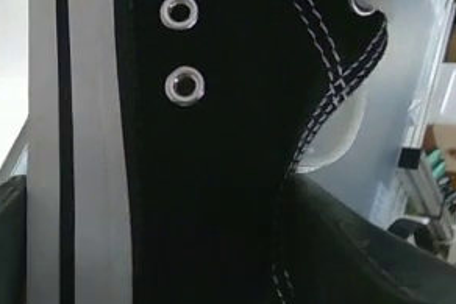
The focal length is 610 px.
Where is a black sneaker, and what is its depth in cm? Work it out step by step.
Position in the image: (199, 42)
Edges: (31, 99), (347, 95)
Apparent span = √((347 − 31)² + (99 − 95)²) = 316 px
Real span ≈ 6.9 cm
Depth = focal length × real span ÷ apparent span = 610 × 6.9 ÷ 316 = 13.3 cm
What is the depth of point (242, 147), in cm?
13.2
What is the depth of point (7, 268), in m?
0.123
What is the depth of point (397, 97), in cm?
79.5
